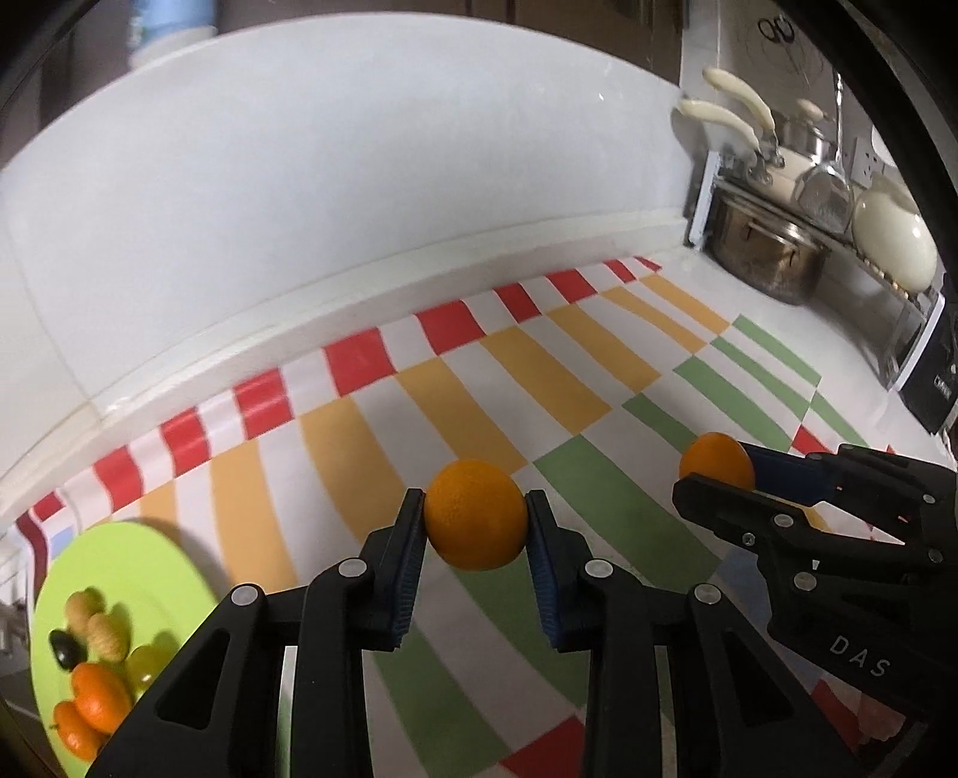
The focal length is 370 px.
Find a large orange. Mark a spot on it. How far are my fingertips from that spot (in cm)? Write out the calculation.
Where the fingertips would meet: at (473, 502), depth ≈ 13.1 cm
Large orange: at (473, 508), depth ≈ 9.8 cm
Forward = object depth − fingertip depth = 9.8 − 13.1 = -3.3 cm
Right of the fingertips ≈ 0.0 cm
Down from the fingertips ≈ -0.7 cm
Distance = √(forward² + right² + down²) = √((-3.3)² + 0.0² + (-0.7)²) = 3.4 cm
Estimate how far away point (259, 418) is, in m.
0.214
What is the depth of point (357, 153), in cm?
18.3
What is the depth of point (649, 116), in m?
0.284
